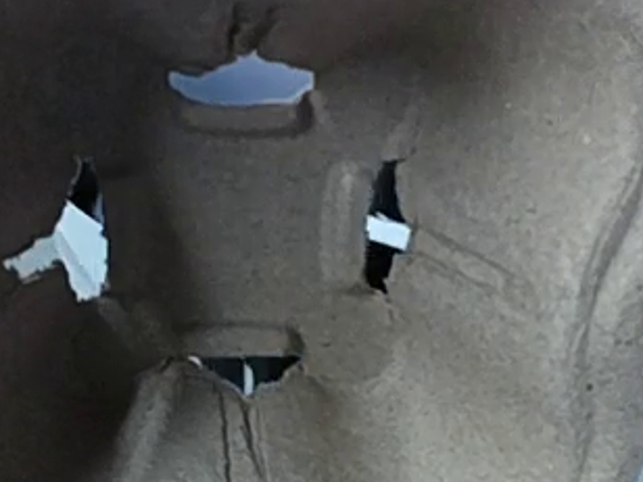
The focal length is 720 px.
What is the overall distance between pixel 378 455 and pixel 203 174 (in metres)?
0.05

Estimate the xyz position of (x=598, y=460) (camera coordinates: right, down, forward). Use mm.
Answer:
(34, 26, 81)

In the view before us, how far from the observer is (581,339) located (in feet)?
0.26

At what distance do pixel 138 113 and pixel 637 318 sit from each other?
7.3 cm

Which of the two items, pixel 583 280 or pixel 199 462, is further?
pixel 199 462

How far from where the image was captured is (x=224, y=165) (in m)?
0.11

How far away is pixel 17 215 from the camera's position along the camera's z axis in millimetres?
89

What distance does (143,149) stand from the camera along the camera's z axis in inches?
4.11

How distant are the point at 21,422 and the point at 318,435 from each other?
0.04 metres

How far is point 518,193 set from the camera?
0.09 m

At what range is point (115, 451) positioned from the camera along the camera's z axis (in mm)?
99

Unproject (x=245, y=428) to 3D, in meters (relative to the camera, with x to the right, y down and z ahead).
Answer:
(-0.011, 0.029, 0.107)

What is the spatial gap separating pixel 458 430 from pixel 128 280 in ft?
0.18

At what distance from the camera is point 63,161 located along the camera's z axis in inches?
3.82

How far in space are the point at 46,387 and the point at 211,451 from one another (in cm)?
2.6

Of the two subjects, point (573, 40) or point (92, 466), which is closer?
point (573, 40)

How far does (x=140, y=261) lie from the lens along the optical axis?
4.32 inches

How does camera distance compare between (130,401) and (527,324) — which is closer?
(527,324)

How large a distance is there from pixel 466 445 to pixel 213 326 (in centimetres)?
4.5

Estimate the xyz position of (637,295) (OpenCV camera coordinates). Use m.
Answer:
(0.035, 0.006, 0.074)

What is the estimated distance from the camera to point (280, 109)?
0.11m
